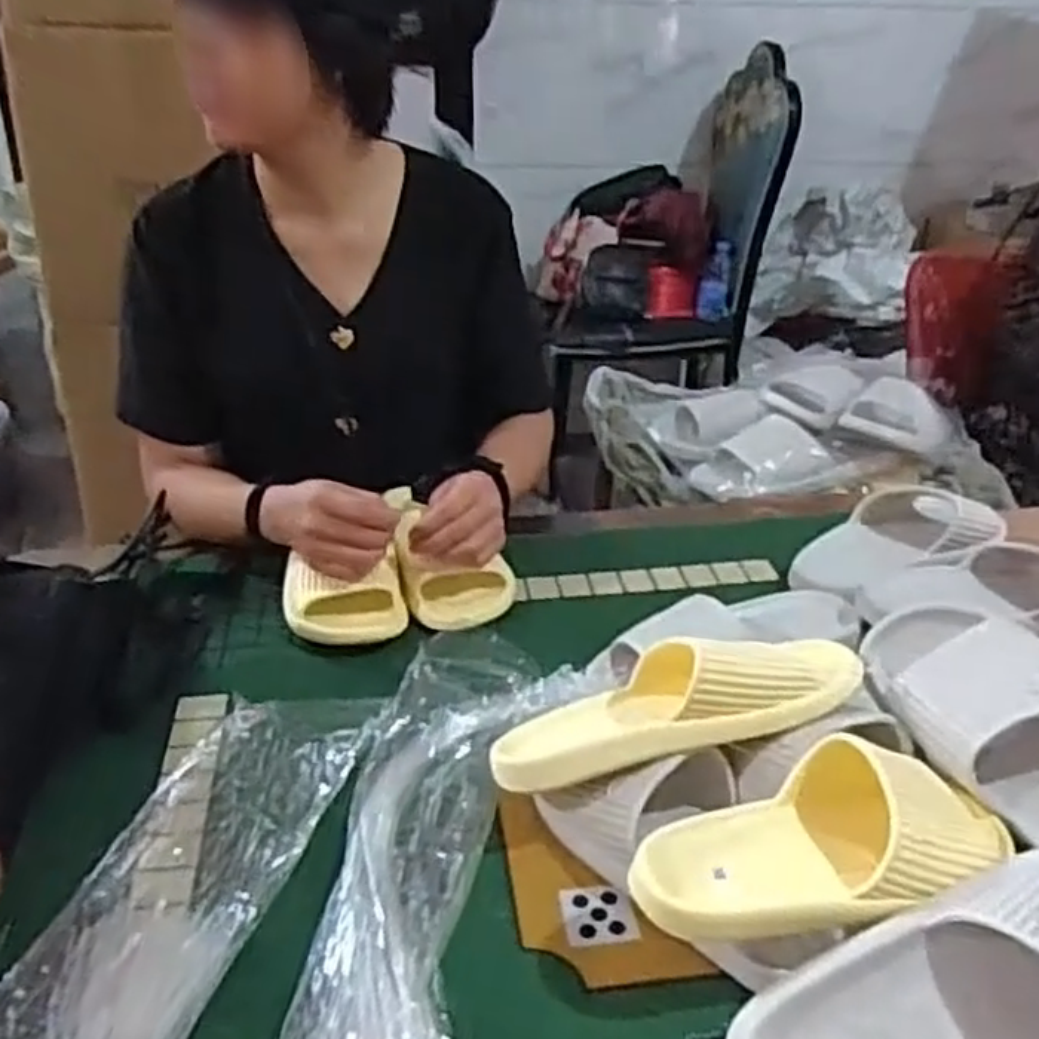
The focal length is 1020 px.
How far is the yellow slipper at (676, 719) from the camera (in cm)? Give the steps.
Edges: (490, 750), (858, 656)
Actual size across the line of sight ≈ 25.8 cm
Size in pixels = √((858 − 490)² + (750 − 656)²) = 380 px
Depth = focal length × actual size / size in pixels = 1020 × 25.8 / 380 = 69.3 cm
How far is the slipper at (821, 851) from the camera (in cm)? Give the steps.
Edges: (663, 930), (946, 781)
Actual size across the line of sight ≈ 18.5 cm
Size in pixels = √((946 − 663)² + (930 − 781)²) = 320 px
Depth = focal length × actual size / size in pixels = 1020 × 18.5 / 320 = 59.0 cm
